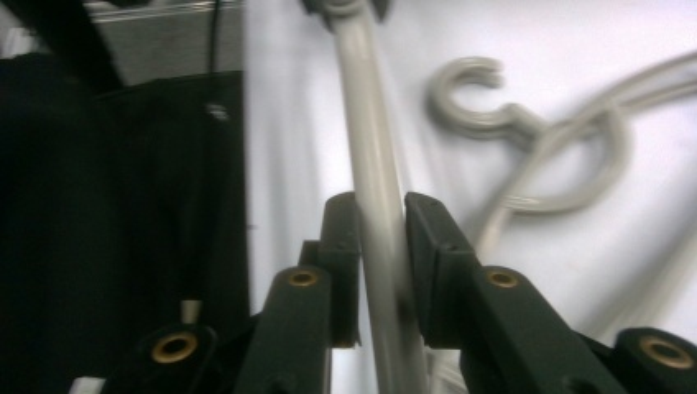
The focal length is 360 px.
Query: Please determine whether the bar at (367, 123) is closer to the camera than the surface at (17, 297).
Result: Yes.
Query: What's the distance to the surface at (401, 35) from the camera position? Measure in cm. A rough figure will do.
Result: 30 centimetres.
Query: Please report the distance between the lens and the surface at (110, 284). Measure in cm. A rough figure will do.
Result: 23 centimetres.
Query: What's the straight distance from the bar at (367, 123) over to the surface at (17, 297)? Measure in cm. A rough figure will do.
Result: 23 centimetres.
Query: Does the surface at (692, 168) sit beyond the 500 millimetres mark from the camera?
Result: No.
